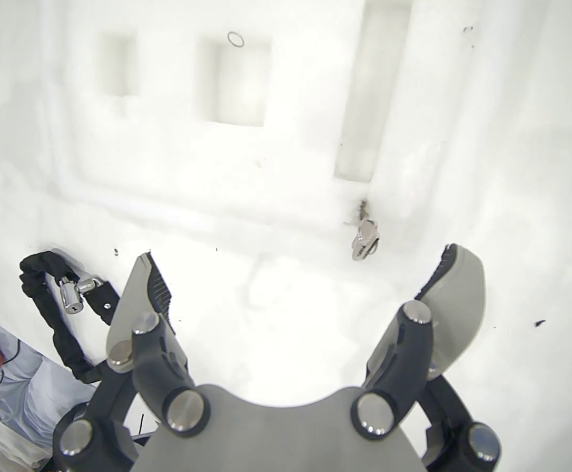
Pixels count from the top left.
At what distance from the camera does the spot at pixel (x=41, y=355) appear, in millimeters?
The spot at pixel (x=41, y=355) sits about 645 millimeters away.
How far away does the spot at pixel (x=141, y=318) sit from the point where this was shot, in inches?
Approximately 3.3 inches.
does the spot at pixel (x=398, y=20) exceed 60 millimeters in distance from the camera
yes
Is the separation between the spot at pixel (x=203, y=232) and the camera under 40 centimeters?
yes
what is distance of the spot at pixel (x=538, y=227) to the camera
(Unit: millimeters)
About 154 millimeters from the camera.
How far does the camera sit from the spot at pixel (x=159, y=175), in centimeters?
Looks like 19.4 centimeters.
